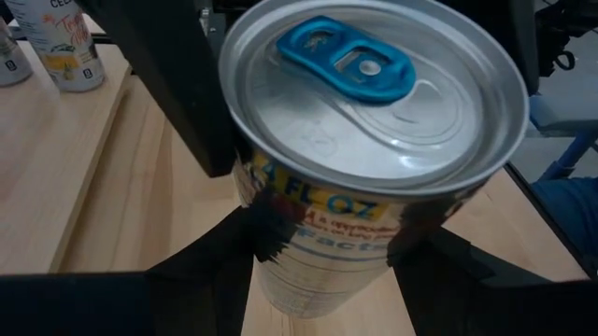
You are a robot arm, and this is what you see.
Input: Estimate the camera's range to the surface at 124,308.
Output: Depth: 3.7 cm.
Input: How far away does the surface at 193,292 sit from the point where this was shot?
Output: It's about 5.3 cm away.
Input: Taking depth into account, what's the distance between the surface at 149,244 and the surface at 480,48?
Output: Somewhere around 31.7 cm.
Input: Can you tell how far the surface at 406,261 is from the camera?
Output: 8.8 cm from the camera.
